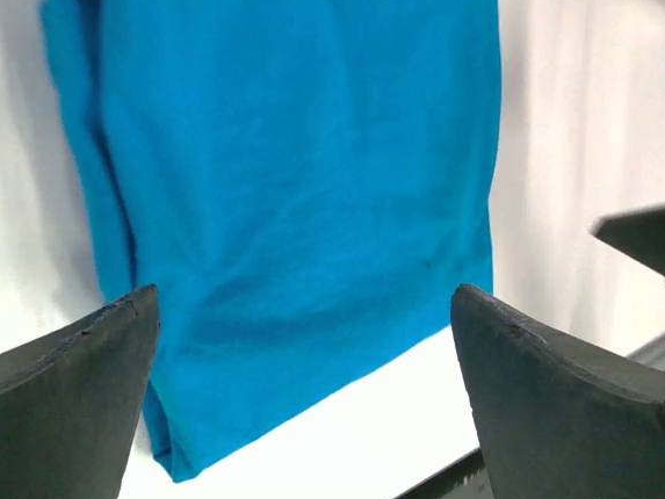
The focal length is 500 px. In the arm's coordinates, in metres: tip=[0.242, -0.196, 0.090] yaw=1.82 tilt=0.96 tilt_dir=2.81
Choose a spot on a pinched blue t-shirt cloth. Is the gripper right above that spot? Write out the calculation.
Pinched blue t-shirt cloth: at (279, 81)
Going straight down, the gripper lands at: (205, 269)
Gap right in the picture ≈ 0.038 m
Gap up in the picture ≈ 0.078 m
Picture right, in the arm's axes = (cos(yaw), sin(yaw)) = (cos(1.82), sin(1.82)) = (-0.247, 0.969)
Picture up, in the arm's axes = (-sin(yaw), cos(yaw)) = (-0.969, -0.247)
Move = gap right × picture right + gap up × picture up = 0.038 × (-0.247, 0.969) + 0.078 × (-0.969, -0.247) = (-0.085, 0.018) m
Goal = tip + move = (0.242, -0.196) + (-0.085, 0.018) = (0.157, -0.178) m
Distance to move = √((-0.085)² + 0.018²) = 0.087 m
Lined up (within 0.02 m)? 0.087 ≥ 0.02, so no
